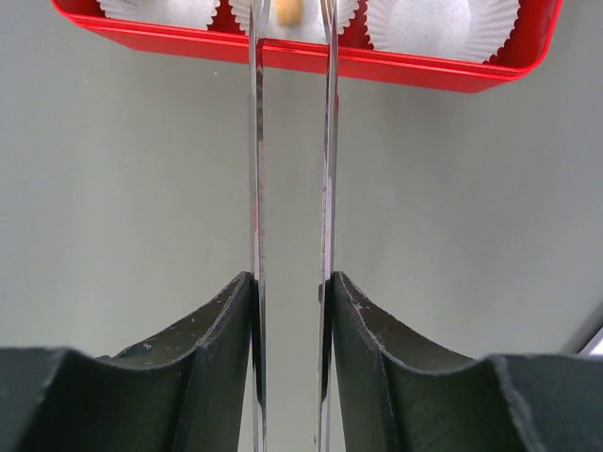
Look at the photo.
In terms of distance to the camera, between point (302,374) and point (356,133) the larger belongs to point (302,374).
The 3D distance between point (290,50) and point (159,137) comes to 12.0 cm.
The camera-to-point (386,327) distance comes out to 9.0 cm.
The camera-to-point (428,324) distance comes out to 27.1 cm.
